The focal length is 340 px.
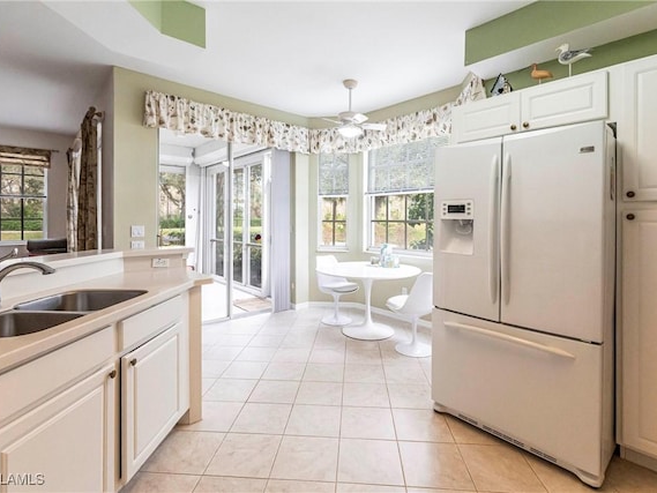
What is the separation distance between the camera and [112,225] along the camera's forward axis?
3226mm

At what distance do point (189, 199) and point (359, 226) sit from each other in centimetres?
387

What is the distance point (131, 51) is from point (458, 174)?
8.59 feet

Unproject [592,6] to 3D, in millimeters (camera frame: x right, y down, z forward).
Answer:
(1617, -1467, 2057)

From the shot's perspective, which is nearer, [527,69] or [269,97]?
[527,69]

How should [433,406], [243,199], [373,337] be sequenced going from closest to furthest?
[433,406] → [373,337] → [243,199]

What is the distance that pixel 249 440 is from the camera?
1999mm

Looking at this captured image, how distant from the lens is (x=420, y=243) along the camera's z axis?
4.20 meters

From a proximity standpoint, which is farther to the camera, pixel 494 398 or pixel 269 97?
pixel 269 97

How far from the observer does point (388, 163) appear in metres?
4.46

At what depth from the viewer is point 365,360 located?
3.13 m

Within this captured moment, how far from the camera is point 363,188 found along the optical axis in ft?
15.4

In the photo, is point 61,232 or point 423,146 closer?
point 423,146

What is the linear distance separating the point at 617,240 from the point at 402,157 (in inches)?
111

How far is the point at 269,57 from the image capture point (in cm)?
305

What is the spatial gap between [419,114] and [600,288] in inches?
112

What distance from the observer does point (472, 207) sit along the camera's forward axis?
2.02 m

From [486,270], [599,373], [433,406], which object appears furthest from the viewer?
[433,406]

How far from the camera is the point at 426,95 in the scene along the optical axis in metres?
3.87

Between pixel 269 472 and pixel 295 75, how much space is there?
10.9 feet

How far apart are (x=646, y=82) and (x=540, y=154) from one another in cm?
59

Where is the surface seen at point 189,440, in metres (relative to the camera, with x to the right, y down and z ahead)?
(-0.80, 1.13, 2.00)

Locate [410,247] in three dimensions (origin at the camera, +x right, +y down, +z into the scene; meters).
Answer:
(1.05, 0.01, 4.32)
